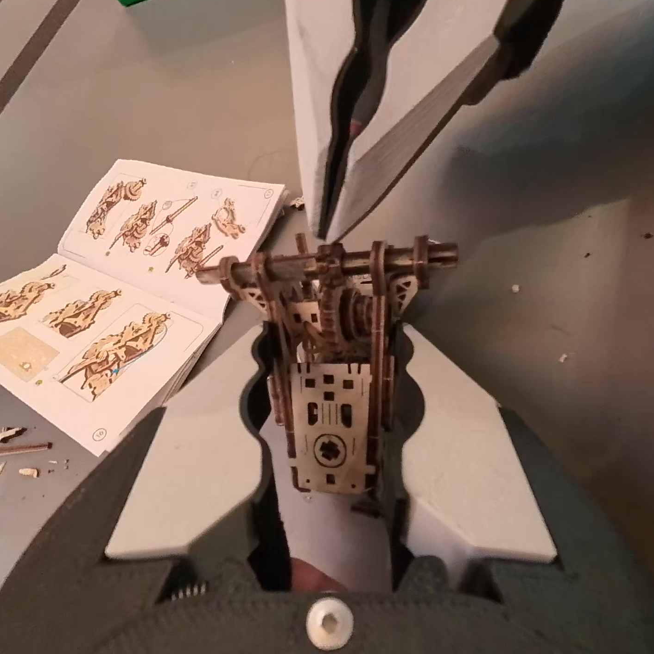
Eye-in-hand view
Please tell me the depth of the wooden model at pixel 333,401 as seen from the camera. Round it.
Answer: 13cm
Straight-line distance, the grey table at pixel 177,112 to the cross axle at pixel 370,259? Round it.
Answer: 28cm
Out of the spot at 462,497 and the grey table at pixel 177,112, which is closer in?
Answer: the spot at 462,497
